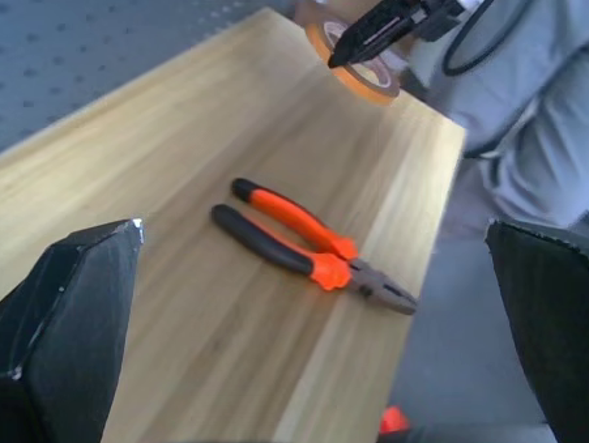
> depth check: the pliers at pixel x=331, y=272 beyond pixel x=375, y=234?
no
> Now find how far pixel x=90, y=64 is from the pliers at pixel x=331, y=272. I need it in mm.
Best guess: 222 mm.
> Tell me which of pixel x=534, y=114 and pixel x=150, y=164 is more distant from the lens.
The farther one is pixel x=534, y=114.
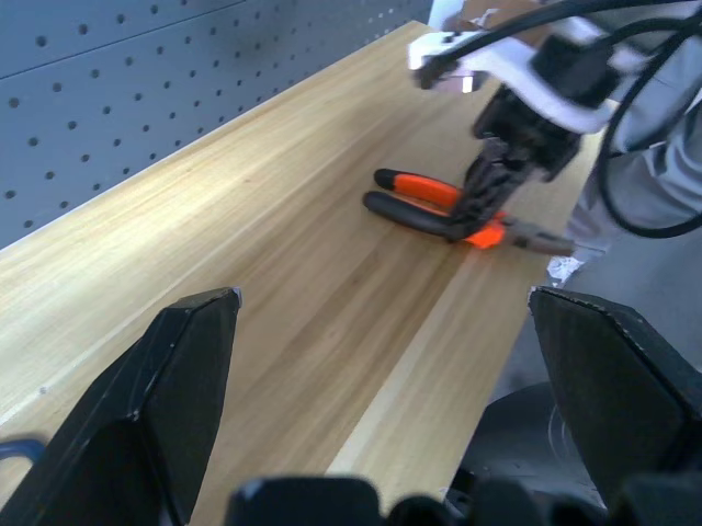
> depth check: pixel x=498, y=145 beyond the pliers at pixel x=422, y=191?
no
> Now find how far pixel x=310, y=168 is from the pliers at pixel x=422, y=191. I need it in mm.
Best guess: 91 mm.
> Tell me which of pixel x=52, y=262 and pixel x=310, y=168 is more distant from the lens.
The farther one is pixel x=310, y=168.
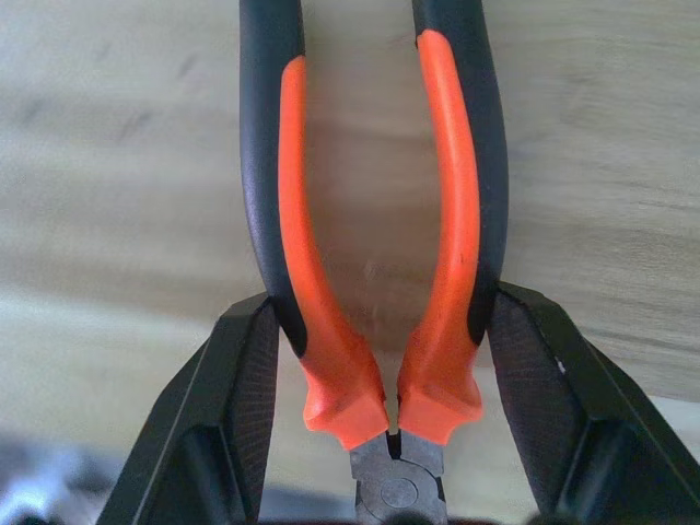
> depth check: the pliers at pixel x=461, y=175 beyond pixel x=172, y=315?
no
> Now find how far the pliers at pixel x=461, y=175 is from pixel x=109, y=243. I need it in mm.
Best guess: 91 mm.
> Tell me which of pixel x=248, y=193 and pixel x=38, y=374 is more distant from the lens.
The farther one is pixel x=38, y=374.
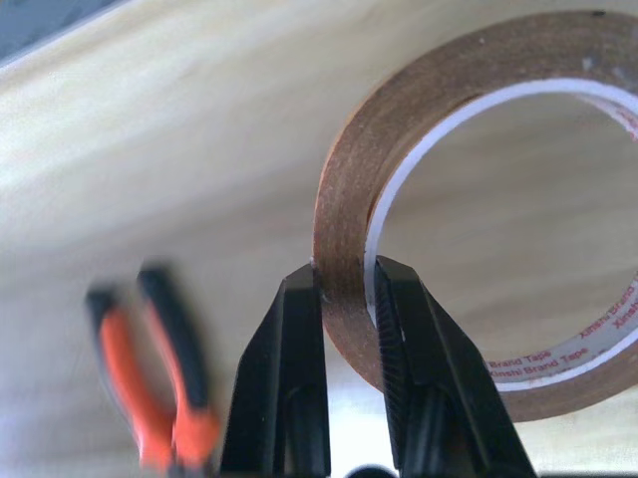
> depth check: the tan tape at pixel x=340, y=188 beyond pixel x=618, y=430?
no
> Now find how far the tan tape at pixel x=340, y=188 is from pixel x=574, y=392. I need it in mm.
Best guess: 81 mm.
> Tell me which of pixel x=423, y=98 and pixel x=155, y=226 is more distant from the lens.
The farther one is pixel x=155, y=226.
